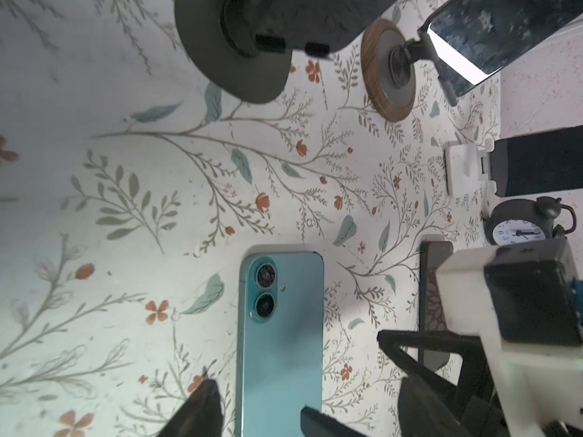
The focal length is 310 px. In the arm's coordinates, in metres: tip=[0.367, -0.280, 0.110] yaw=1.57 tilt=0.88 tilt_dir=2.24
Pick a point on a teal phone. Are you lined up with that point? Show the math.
Teal phone: pixel (283, 277)
Where the gripper would land if lowered vertically: (176, 322)
Offset right in the image: about 0.069 m
Offset up in the image: about 0.017 m
Image right, in the arm's axes = (cos(yaw), sin(yaw)) = (cos(1.57), sin(1.57)) = (0.001, 1.000)
Image up, in the arm's axes = (-sin(yaw), cos(yaw)) = (-1.000, 0.001)
Move = offset right * image right + offset up * image up = 0.069 * (0.001, 1.000) + 0.017 * (-1.000, 0.001) = (-0.017, 0.069) m
Goal = tip + move = (0.367, -0.280) + (-0.017, 0.069) = (0.350, -0.211) m
Distance to move = sqrt((-0.017)^2 + 0.069^2) = 0.071 m
Lined up (within 0.02 m)? 0.071 >= 0.02, so no
